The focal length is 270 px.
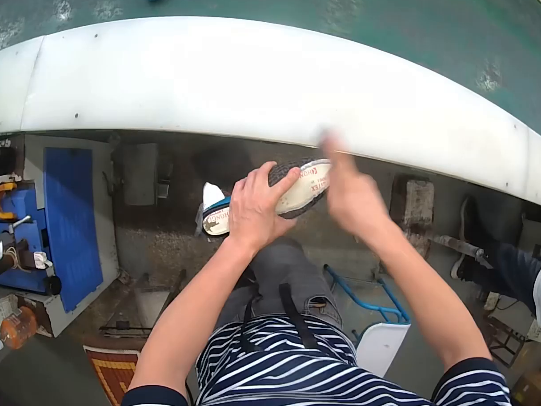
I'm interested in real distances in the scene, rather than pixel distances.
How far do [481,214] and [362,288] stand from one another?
93.6 centimetres

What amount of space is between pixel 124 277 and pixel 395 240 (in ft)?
4.21

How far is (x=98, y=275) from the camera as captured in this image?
0.96 meters

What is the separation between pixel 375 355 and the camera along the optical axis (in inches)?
36.18

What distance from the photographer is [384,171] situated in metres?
1.38

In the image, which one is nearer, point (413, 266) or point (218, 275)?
point (413, 266)

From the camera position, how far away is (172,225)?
4.085ft

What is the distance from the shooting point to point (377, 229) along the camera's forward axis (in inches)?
14.17

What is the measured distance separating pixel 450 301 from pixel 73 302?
1095 mm

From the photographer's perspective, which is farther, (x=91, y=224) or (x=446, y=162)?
(x=91, y=224)

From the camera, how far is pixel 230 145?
123.0 centimetres

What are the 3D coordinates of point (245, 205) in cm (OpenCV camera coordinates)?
(-4.0, 0.3, 43.3)

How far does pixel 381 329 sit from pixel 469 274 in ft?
3.01

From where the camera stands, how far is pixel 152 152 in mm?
1041

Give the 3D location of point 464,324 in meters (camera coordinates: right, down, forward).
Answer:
(0.265, 0.167, 0.280)

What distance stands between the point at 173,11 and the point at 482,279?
1899 millimetres

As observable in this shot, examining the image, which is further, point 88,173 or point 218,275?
point 88,173

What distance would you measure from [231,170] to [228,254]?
88.6 cm

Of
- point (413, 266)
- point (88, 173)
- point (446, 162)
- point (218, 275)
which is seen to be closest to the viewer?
point (413, 266)

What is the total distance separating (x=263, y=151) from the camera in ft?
4.19

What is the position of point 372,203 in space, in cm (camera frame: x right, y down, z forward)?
(14.5, 0.0, 37.0)

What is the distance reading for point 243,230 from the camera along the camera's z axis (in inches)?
16.95

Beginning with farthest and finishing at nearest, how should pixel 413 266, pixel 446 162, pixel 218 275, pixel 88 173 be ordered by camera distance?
pixel 88 173 → pixel 446 162 → pixel 218 275 → pixel 413 266
